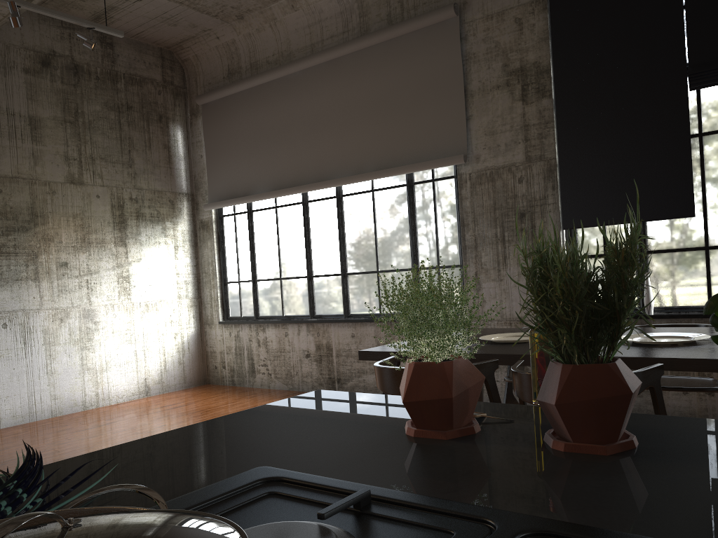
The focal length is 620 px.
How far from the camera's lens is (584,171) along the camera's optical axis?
6.24 meters

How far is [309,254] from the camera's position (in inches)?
339

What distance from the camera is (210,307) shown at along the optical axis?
9.80 m

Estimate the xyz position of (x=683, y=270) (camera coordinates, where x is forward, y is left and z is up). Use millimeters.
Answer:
(5816, -3042, 178)

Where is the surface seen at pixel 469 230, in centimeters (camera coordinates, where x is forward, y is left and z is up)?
(702, -125, 67)

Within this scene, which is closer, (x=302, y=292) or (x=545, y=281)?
(x=545, y=281)

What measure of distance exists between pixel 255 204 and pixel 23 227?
10.1ft

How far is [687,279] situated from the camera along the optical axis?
5801 mm

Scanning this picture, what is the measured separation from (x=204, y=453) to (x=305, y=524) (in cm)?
38

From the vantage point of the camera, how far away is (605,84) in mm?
6072

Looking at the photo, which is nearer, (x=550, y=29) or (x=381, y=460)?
(x=381, y=460)

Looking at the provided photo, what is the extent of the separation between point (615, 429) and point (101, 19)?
9.36 metres

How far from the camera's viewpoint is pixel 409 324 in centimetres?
98

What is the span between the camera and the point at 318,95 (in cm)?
818

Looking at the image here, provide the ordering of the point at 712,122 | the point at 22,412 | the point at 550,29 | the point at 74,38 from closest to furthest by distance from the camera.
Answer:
the point at 712,122 → the point at 550,29 → the point at 22,412 → the point at 74,38

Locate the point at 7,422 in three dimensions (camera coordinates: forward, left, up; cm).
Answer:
(753, 426, -161)

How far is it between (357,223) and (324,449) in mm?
7235

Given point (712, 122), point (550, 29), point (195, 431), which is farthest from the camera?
point (550, 29)

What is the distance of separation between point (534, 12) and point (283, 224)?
4.26 metres

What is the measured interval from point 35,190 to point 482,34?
578 centimetres

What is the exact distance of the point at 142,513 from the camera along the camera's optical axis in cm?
44

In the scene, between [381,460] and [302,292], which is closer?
[381,460]

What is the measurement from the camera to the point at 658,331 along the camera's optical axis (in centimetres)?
447
